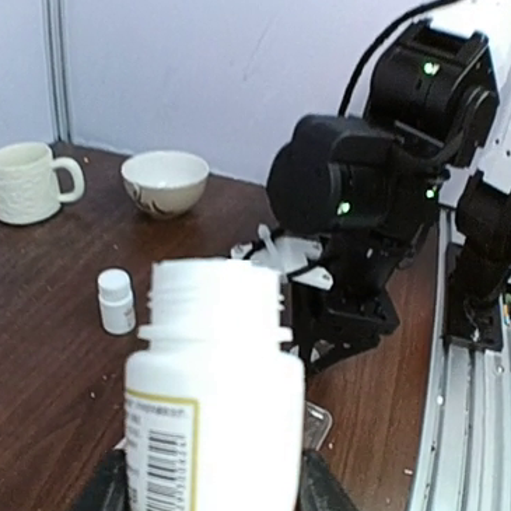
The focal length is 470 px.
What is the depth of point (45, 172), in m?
0.606
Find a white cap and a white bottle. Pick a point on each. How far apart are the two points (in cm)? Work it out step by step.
White cap: pixel (115, 286), depth ≈ 42.5 cm
White bottle: pixel (214, 391), depth ≈ 7.0 cm
Offset in the image plane ≈ 8.9 cm
Depth offset = 42.5 − 7.0 = 35.5 cm
Straight-line distance = √(offset in the image plane² + depth offset²) = √(8.9² + 35.5²) = 36.6 cm
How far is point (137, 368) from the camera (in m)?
0.077
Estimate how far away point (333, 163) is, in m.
0.249
